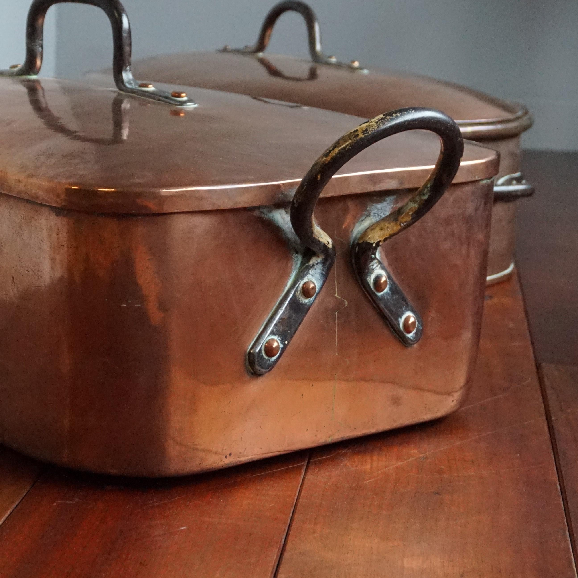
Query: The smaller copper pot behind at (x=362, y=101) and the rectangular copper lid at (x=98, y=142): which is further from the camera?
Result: That's the smaller copper pot behind.
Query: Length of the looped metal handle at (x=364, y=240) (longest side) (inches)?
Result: It comes to about 6.9 inches.
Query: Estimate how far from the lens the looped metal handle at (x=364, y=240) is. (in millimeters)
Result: The camera is 937 millimeters from the looped metal handle at (x=364, y=240).
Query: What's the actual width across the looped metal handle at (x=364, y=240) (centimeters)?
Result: Looks like 10.3 centimeters.
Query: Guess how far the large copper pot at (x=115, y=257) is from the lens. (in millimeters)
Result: About 892 millimeters from the camera.
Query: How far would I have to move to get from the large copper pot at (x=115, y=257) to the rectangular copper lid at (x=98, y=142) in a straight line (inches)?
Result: Looks like 3.7 inches.
